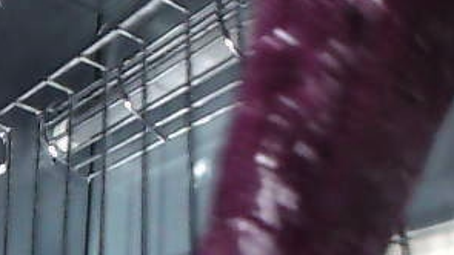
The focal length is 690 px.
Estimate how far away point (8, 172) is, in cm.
33.9
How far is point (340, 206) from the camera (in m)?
0.135
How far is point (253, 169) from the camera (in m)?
0.135
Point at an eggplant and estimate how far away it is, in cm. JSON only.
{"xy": [333, 154], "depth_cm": 13.1}
